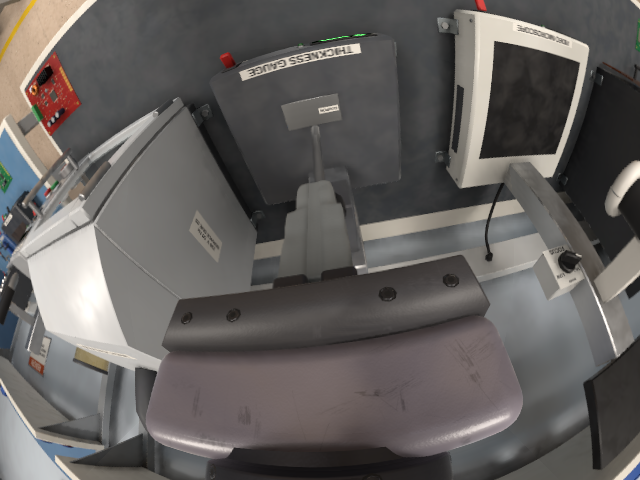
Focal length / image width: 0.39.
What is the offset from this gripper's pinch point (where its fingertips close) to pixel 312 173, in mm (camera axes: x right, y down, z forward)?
(-11, -79, 221)

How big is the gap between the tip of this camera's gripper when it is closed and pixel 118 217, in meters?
0.20

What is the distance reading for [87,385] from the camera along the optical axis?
20.68 inches

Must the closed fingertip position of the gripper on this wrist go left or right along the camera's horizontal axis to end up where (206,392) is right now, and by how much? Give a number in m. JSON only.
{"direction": "left", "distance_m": 0.027}

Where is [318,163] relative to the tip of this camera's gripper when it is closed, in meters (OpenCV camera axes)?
(-0.001, -0.047, 0.069)

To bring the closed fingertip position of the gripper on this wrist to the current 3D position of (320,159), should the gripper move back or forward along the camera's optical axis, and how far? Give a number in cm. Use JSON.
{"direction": "forward", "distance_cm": 7.4}

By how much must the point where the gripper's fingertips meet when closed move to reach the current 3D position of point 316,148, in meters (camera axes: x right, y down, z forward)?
(-0.003, -0.069, 0.087)

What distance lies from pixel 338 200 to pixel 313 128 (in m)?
0.14

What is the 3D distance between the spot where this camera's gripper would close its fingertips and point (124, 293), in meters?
0.20

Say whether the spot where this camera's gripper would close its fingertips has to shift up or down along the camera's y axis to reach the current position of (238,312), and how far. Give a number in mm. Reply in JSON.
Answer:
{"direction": "down", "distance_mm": 44}

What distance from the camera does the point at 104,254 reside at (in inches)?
6.30

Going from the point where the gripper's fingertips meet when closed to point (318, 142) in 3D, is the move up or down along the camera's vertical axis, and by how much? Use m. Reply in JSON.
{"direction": "up", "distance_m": 0.079}

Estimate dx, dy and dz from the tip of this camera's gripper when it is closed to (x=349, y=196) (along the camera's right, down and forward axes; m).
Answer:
(0.027, -0.016, 0.070)

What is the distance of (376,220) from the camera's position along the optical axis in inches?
22.98

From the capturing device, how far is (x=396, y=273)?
0.215 ft

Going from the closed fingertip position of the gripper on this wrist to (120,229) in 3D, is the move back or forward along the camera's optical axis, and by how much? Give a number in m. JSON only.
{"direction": "forward", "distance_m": 0.032}

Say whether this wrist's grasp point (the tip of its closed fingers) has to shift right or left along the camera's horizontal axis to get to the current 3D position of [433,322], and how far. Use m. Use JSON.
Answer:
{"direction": "right", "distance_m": 0.028}

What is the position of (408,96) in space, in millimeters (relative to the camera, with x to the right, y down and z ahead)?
(148, -239, 347)
